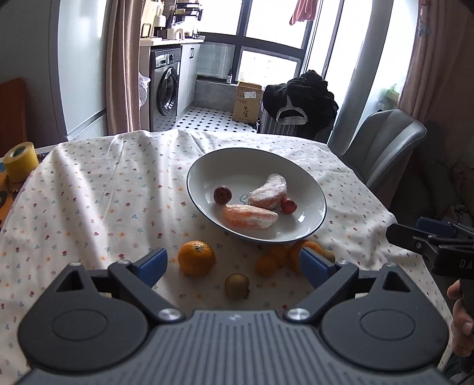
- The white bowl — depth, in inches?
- Depth: 14.9in.
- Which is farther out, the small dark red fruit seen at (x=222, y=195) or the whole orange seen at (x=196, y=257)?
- The small dark red fruit, by depth.
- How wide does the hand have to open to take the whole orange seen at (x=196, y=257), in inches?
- Just about 1.6in.
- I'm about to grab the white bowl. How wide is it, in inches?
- The white bowl: about 8.0in.
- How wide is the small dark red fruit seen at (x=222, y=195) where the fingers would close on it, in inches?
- The small dark red fruit seen at (x=222, y=195): about 1.0in.
